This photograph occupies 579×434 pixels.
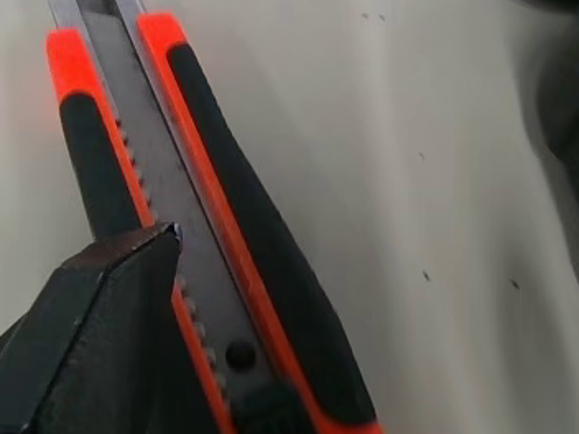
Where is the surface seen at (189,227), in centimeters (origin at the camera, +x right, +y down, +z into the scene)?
(-1.9, 0.2, 12.6)

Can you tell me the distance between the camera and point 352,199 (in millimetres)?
141

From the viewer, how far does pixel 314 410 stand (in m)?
0.106

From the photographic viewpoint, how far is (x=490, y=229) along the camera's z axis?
143mm

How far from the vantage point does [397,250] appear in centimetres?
13.7

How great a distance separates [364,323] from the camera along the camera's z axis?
12.9 centimetres

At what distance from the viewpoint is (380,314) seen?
0.130 metres

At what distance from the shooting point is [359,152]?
0.146 metres

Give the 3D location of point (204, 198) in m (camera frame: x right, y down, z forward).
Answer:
(-0.016, -0.004, 0.126)

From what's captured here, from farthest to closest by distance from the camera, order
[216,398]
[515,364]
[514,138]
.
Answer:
[514,138]
[515,364]
[216,398]

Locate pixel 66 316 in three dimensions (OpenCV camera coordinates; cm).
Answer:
(-2.4, 1.1, 7.2)

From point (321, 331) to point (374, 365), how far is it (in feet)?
0.061

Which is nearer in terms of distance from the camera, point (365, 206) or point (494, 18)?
point (365, 206)

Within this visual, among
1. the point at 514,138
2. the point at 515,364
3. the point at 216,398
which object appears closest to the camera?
the point at 216,398

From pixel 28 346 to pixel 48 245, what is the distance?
58mm

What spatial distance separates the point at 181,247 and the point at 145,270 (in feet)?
0.101

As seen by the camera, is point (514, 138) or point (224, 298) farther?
point (514, 138)

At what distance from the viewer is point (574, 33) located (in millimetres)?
147

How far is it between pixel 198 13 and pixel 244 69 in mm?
19

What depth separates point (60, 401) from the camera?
0.065m

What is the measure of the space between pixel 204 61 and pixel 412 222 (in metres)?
0.059

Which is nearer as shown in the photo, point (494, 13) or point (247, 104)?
point (247, 104)

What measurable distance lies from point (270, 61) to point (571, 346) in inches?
3.65
